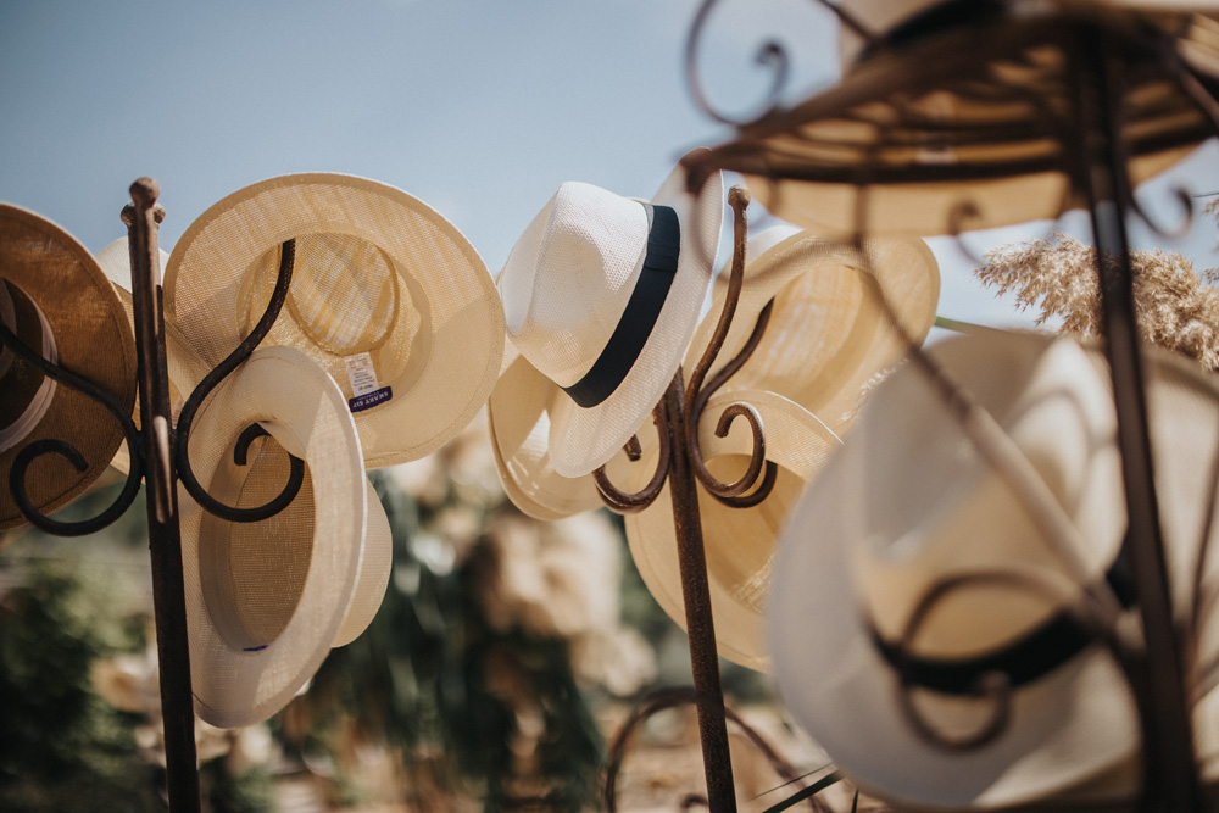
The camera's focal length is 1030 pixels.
range the surface at (819,588) to the black ribbon band located at (1003,660): 0.108 m
the surface at (840,690) to the surface at (961,0) dist: 0.398 m
camera depth of the black ribbon band located at (1003,660): 0.566 m
depth at the surface at (930,661): 0.568 m
the surface at (961,0) depth from viewpoint: 0.586 m
the surface at (819,588) observed depth: 0.617 m
